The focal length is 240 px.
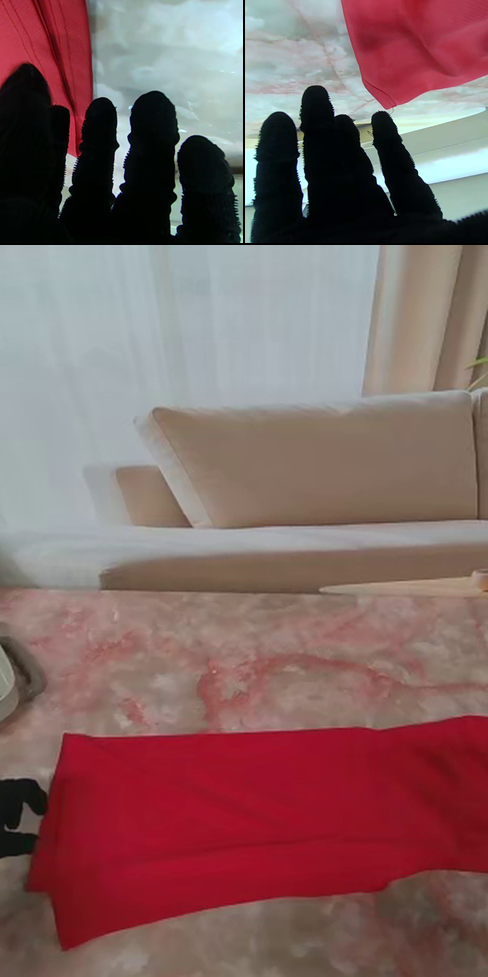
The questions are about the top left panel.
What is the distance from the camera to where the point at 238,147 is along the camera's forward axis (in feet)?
0.752

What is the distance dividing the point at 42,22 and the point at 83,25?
2.6 cm

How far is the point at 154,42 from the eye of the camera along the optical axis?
0.473 feet

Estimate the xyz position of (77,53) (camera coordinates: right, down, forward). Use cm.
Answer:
(-2.9, -4.5, 15.6)

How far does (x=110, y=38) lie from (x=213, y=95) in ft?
0.267

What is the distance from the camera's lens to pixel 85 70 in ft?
0.549

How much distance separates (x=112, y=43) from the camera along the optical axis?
0.147 meters

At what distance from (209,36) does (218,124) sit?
8.7 centimetres

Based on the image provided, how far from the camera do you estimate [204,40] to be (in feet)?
0.458

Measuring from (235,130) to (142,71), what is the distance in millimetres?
94

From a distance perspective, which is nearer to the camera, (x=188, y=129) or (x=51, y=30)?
(x=51, y=30)

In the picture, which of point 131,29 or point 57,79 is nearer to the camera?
point 131,29

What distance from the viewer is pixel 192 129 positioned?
216mm

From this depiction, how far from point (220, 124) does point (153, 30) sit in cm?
10.2

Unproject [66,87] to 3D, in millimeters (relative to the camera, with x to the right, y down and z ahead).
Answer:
(-44, -27, 188)

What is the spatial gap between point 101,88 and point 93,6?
0.069 meters

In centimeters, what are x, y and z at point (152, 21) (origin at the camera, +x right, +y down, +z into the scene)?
(1.6, -5.3, 13.2)

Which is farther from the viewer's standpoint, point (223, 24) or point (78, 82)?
point (78, 82)

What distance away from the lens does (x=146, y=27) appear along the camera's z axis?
13.6 cm

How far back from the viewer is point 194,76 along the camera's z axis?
16.4cm

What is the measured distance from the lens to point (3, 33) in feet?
0.482
